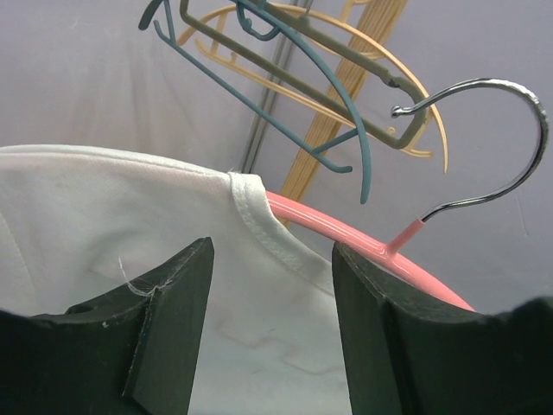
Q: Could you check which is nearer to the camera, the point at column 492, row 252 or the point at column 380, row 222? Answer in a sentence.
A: Measured from the camera, the closer of the point at column 492, row 252 and the point at column 380, row 222 is the point at column 492, row 252.
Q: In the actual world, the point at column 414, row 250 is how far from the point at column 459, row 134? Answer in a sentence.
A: The point at column 459, row 134 lies at a distance from the point at column 414, row 250 of about 249 mm.
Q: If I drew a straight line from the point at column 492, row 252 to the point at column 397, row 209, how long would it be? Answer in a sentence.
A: The distance of the point at column 492, row 252 from the point at column 397, row 209 is about 184 mm.
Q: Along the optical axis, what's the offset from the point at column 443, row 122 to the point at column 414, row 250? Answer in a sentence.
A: Relative to the point at column 443, row 122, the point at column 414, row 250 is further back by 113 mm.
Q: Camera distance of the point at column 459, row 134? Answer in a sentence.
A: Looking through the camera, the point at column 459, row 134 is about 582 mm away.
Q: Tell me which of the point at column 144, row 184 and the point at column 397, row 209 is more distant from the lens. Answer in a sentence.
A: Between the point at column 144, row 184 and the point at column 397, row 209, the greater distance from the camera belongs to the point at column 397, row 209.
